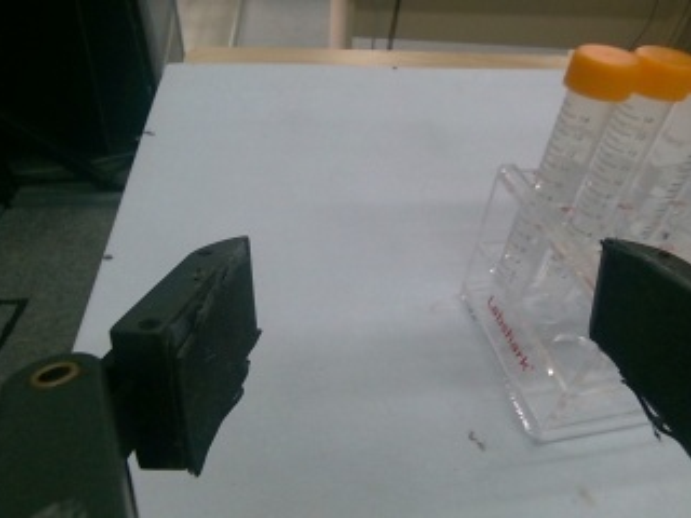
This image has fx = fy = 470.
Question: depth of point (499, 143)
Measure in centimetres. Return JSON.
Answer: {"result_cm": 34.5}

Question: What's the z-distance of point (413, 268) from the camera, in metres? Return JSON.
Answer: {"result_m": 0.243}

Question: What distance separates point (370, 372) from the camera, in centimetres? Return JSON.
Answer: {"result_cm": 19.6}

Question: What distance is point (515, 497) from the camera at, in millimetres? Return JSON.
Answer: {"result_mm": 160}

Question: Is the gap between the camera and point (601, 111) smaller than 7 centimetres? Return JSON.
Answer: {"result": false}

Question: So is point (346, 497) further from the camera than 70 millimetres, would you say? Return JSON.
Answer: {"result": true}

